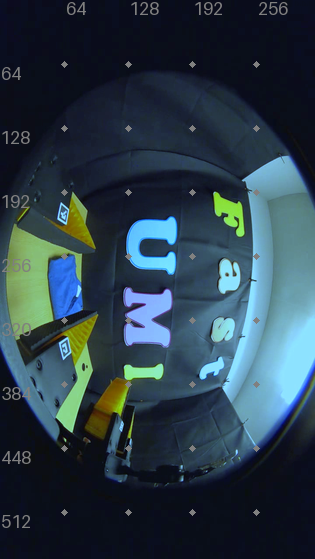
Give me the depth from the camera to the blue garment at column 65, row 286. 492 mm
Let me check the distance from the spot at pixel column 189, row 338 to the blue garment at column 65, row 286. 830 mm
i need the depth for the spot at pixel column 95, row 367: 787 mm
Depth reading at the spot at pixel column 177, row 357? 803 mm
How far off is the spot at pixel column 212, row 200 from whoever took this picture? 747 mm
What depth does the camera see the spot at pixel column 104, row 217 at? 732 mm
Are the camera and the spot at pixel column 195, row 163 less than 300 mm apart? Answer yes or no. no
